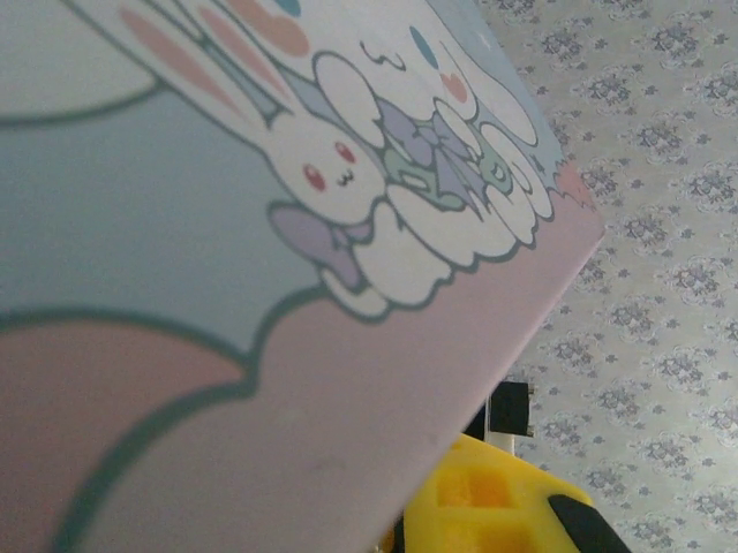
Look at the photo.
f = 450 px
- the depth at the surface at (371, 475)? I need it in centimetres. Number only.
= 4.8
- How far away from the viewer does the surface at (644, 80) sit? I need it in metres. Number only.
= 0.557
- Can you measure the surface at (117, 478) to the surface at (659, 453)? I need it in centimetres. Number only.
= 70.5
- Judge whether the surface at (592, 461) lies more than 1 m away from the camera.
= Nope
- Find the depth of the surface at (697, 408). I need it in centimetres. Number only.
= 56.1
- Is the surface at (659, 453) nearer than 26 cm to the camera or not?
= Nope
